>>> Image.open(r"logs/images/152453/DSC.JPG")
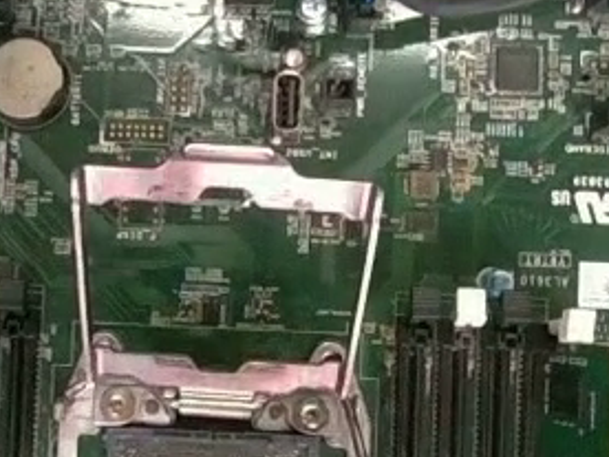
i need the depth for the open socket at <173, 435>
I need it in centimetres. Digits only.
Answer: 20.5
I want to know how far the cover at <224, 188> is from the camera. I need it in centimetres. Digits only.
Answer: 21.4
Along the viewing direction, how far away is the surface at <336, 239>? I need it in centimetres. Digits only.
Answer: 21.8
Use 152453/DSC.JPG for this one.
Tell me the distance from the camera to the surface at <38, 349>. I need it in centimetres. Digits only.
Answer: 20.9
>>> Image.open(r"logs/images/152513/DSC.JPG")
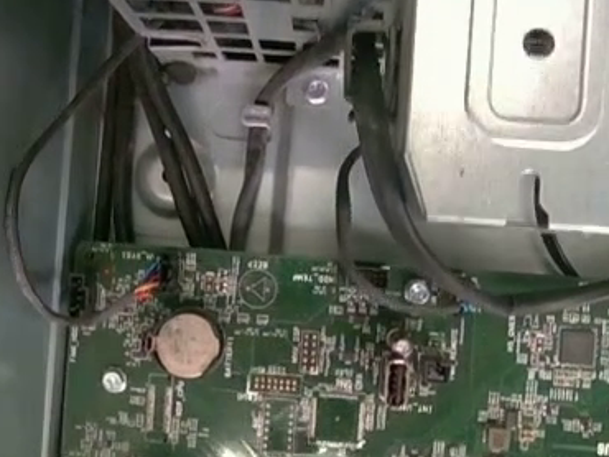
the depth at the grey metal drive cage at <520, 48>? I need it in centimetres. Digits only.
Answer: 12.7
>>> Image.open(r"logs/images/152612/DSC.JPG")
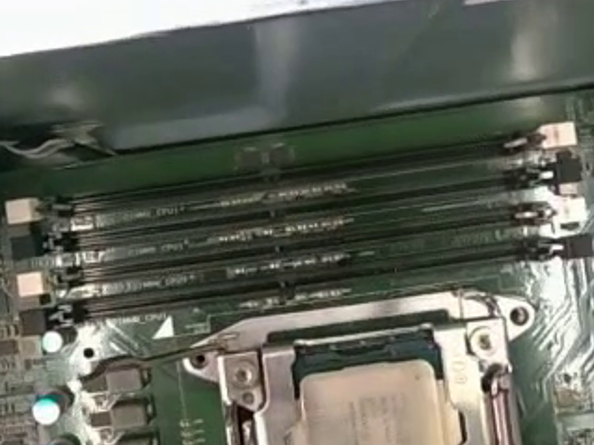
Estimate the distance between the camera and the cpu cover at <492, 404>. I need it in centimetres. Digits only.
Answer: 21.3
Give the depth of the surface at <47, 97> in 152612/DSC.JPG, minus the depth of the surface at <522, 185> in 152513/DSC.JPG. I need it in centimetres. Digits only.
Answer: 2.1
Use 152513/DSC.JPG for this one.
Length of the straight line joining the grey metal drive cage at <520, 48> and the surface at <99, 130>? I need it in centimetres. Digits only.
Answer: 14.9
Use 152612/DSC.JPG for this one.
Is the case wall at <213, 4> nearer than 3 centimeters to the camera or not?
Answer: No
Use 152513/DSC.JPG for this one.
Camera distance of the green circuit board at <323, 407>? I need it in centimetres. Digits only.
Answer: 20.6
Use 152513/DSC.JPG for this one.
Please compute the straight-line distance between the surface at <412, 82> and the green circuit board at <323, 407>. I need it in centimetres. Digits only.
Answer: 11.7
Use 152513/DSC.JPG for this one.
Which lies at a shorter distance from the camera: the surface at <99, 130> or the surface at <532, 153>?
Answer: surface at <532, 153>
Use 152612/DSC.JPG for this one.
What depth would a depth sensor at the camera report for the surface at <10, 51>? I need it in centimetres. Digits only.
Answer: 6.7
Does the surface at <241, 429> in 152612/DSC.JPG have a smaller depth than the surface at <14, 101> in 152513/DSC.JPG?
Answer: No
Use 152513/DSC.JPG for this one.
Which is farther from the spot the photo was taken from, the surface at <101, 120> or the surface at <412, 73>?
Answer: surface at <101, 120>
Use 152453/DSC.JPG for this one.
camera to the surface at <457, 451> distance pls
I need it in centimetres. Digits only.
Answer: 21.3
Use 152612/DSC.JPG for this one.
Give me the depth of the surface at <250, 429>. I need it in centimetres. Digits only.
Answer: 21.1
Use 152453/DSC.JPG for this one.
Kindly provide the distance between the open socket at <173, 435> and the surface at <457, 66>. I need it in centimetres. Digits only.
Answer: 11.4
